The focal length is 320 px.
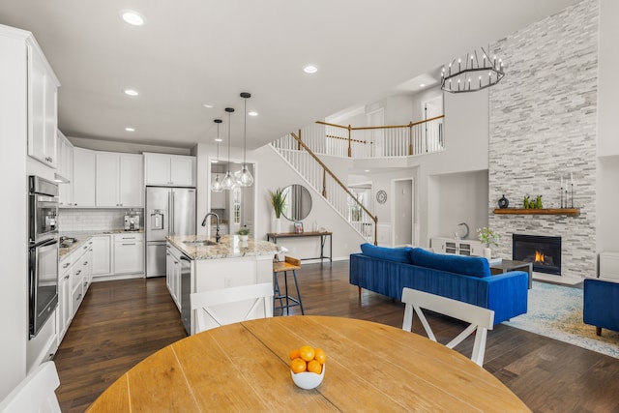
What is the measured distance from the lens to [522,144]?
669 cm

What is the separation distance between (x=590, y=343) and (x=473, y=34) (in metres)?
3.15

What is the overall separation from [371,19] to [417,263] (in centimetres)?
290

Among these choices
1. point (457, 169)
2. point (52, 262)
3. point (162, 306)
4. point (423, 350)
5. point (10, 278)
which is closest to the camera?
point (423, 350)

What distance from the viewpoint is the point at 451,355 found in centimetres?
130

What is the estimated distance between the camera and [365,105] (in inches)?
458

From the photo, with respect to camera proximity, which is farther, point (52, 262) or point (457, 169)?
point (457, 169)

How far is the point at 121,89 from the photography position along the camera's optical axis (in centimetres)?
355

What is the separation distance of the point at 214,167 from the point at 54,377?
8.95 m

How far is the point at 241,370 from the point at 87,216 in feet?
20.8

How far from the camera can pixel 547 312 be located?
4121 mm

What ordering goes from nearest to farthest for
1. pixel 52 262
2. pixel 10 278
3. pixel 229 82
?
pixel 10 278 < pixel 52 262 < pixel 229 82

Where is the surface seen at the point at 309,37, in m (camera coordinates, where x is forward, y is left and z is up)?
(2.45, 0.00, 1.30)

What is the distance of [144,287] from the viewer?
5.35m

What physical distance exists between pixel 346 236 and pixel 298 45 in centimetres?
609

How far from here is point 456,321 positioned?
12.2ft

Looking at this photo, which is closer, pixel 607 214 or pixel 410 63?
pixel 410 63

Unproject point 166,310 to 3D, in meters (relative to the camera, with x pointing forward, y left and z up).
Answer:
(4.15, 1.85, -1.36)

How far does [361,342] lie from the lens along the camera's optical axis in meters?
1.44

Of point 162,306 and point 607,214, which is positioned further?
point 607,214

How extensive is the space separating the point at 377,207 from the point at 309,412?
10.5 meters

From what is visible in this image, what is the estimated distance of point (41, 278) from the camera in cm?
218

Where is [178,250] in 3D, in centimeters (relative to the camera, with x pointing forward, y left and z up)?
(380, 156, -52)
